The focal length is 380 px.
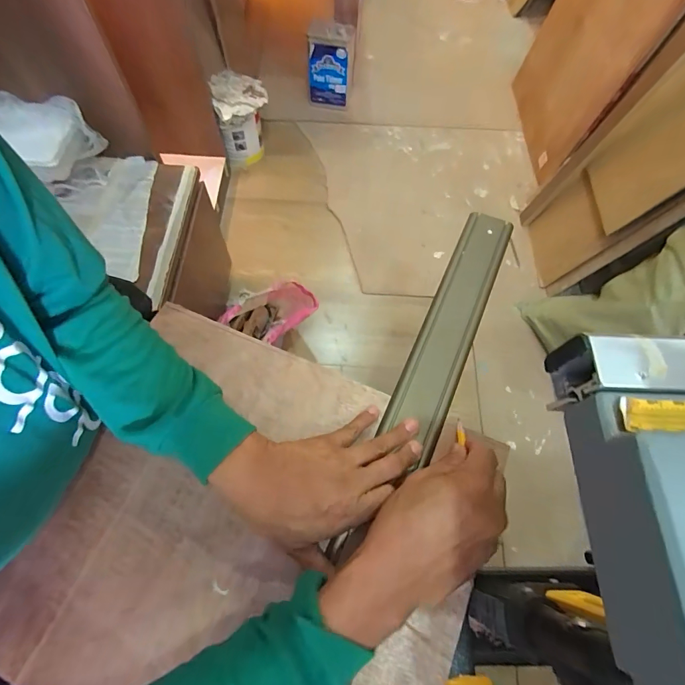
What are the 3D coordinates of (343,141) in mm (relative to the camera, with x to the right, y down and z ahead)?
(3, -753, 1441)

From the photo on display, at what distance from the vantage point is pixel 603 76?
1.132 meters

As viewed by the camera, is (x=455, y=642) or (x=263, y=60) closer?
(x=455, y=642)

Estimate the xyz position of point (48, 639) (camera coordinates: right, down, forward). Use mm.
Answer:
(-263, 266, 331)

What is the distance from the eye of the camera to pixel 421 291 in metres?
1.149

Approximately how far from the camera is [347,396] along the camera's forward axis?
0.428 m

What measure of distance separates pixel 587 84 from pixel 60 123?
1408 millimetres

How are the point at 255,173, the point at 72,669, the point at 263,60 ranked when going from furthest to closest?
the point at 263,60
the point at 255,173
the point at 72,669

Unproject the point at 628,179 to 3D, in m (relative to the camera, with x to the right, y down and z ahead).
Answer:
(0.700, -0.399, 0.956)

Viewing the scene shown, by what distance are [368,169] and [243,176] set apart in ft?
1.446

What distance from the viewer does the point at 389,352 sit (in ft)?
3.587

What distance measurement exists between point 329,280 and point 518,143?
35.23 inches

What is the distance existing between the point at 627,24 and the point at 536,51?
0.467 m

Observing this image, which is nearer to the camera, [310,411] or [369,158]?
[310,411]

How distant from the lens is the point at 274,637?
0.792 feet

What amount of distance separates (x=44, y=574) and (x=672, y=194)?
1263 millimetres

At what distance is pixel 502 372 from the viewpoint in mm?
1055

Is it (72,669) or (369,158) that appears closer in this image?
(72,669)

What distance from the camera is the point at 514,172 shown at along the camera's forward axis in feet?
4.432

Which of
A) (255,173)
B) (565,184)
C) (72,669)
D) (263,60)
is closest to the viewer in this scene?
(72,669)

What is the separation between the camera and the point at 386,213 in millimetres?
1266

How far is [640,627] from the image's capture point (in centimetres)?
13.3

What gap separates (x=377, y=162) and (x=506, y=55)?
0.807m
